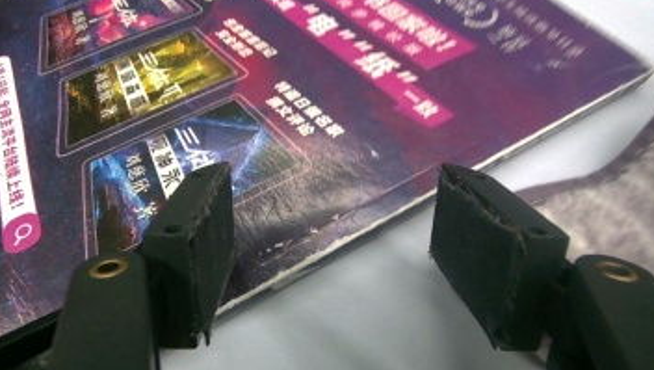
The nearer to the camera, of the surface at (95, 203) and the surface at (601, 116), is the surface at (95, 203).
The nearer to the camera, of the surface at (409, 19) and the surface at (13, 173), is the surface at (13, 173).
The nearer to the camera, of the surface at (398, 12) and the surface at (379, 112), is the surface at (379, 112).
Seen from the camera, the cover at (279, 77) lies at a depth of 15 centimetres.
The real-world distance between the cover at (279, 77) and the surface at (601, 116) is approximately 11 centimetres.
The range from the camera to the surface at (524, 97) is 14 centimetres.
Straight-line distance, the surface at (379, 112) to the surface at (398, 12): 5 centimetres.
